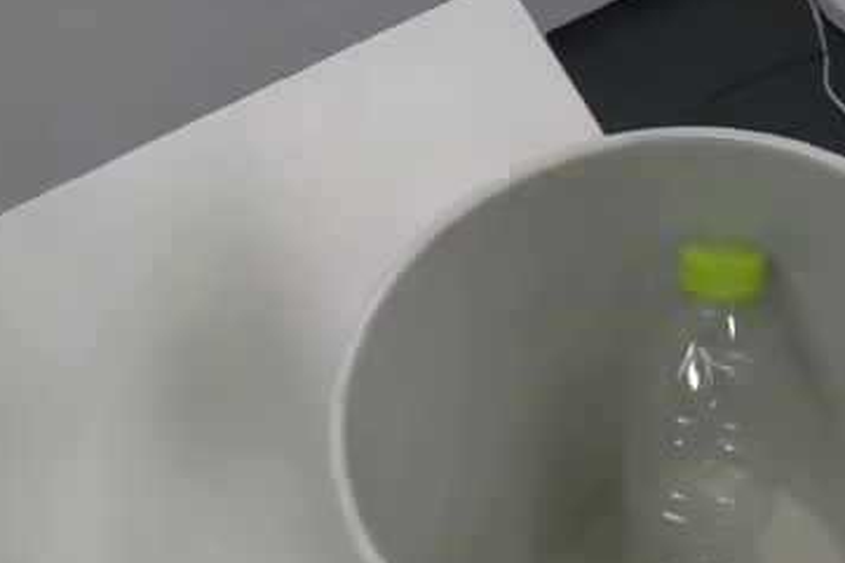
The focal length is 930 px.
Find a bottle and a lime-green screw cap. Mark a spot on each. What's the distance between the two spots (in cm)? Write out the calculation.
Bottle: pixel (717, 399), depth: about 44.5 cm
Lime-green screw cap: pixel (700, 270), depth: about 34.7 cm
Offset in the image plane: about 5.8 cm
Depth offset = 44.5 - 34.7 = 9.8 cm
Total distance = sqrt(offset in the image plane^2 + depth offset^2) = sqrt(5.8^2 + 9.8^2) = 11.4 cm
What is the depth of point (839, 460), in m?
0.415
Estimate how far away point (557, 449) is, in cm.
44.8
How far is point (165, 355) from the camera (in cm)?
68.1
